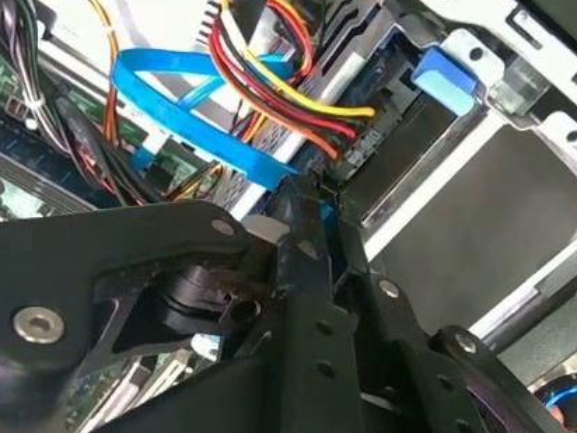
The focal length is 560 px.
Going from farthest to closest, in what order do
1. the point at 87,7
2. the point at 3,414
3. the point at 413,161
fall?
1. the point at 87,7
2. the point at 413,161
3. the point at 3,414

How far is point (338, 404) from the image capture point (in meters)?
0.074

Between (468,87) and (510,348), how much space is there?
78 mm

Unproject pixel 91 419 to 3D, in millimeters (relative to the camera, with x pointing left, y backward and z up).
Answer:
(115, -316, -119)

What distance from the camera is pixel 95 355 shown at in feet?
0.301

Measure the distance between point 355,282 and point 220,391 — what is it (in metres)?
0.061

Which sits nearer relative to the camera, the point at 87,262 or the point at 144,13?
the point at 87,262

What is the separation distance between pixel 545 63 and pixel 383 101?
39 mm

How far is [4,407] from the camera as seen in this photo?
0.065 meters

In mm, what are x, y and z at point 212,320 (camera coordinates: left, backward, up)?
(15, -109, -20)

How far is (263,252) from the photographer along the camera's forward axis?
0.118 meters

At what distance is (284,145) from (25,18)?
4.90 inches

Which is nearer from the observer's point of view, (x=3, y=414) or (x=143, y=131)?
(x=3, y=414)

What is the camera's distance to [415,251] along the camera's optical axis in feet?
0.902

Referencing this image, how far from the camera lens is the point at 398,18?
15.0 centimetres

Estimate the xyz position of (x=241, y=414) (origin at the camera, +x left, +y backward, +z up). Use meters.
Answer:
(0.006, -0.074, -0.027)

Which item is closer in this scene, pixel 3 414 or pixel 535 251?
pixel 3 414

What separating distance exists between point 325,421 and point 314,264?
0.161ft

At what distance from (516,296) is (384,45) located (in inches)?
3.23

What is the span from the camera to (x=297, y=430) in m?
0.066

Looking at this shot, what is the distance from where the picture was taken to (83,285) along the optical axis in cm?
7.8

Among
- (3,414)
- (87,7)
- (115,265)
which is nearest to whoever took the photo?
(3,414)

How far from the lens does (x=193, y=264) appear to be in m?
0.102
